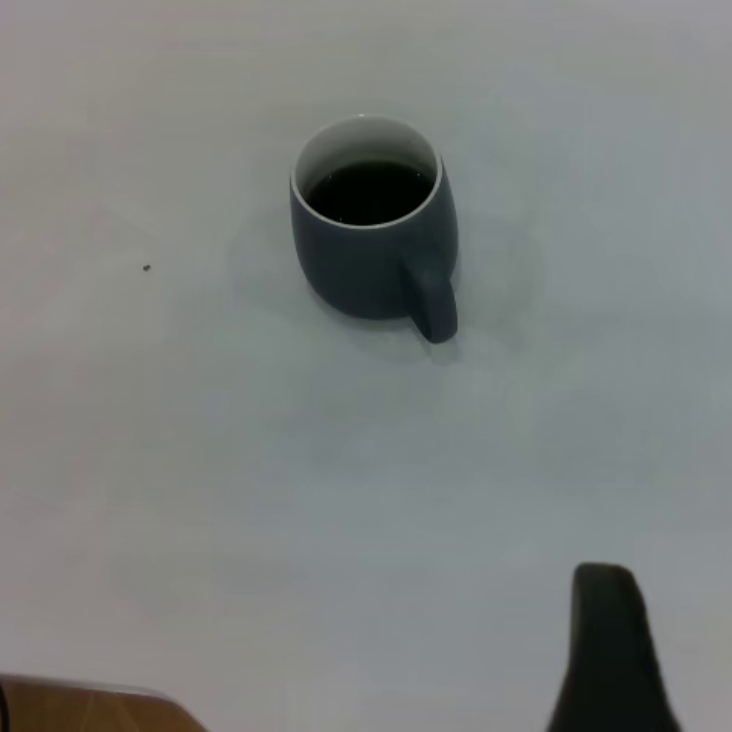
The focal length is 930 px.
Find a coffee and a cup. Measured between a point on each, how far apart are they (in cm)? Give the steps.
Coffee: at (366, 194), depth ≈ 55.0 cm
Cup: at (375, 270), depth ≈ 49.9 cm
Gap across the image ≈ 5.2 cm
Depth gap = 55.0 - 49.9 = 5.1 cm
Straight-line distance = sqrt(gap across the image^2 + depth gap^2) = sqrt(5.2^2 + 5.1^2) = 7.3 cm
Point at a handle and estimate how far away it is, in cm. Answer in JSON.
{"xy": [427, 288], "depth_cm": 48.8}
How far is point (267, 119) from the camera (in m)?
0.634
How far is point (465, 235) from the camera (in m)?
0.587
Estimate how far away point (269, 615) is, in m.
0.467
